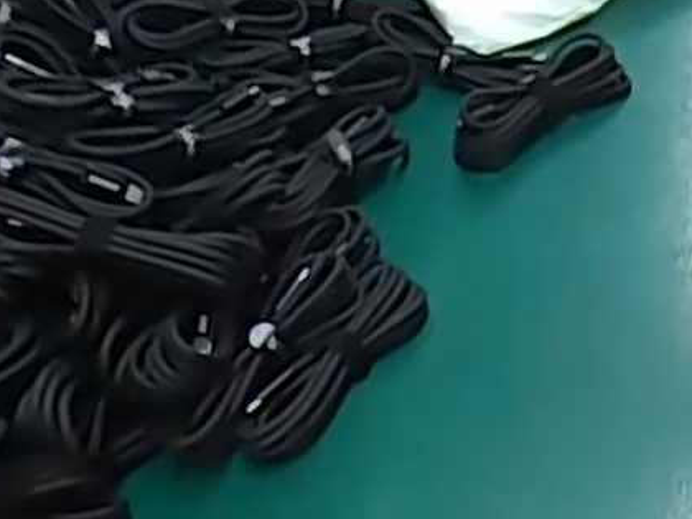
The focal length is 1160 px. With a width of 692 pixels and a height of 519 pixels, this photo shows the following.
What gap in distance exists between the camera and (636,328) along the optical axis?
20.49 inches

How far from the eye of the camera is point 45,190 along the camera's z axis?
52.7cm

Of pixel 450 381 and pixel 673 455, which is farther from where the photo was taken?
pixel 450 381

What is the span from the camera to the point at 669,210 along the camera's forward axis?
0.577 meters

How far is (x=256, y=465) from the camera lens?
1.672ft

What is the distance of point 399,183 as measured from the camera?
64.2cm

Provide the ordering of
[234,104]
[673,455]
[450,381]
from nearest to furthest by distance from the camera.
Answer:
[673,455]
[450,381]
[234,104]

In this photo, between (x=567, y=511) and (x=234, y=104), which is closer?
(x=567, y=511)

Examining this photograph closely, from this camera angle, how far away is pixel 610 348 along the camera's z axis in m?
0.517

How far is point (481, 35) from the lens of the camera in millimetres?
697

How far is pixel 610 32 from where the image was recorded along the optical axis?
2.252ft

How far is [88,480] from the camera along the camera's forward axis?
48.4 centimetres

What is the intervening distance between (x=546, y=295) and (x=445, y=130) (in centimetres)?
15.4

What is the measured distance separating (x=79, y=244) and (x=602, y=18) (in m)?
0.355

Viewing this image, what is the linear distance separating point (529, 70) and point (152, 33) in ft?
0.657

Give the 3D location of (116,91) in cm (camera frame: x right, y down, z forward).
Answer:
(-10.5, -7.9, 58.8)

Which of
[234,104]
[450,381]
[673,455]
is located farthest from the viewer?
[234,104]

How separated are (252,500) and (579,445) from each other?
0.139 metres

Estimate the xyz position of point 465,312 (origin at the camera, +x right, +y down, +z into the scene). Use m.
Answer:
(0.056, 0.025, 0.545)

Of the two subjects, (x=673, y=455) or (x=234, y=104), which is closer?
(x=673, y=455)

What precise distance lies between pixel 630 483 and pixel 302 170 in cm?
24.1

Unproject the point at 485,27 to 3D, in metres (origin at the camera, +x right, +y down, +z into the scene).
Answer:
(0.084, -0.140, 0.704)

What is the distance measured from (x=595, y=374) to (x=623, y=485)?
64 millimetres
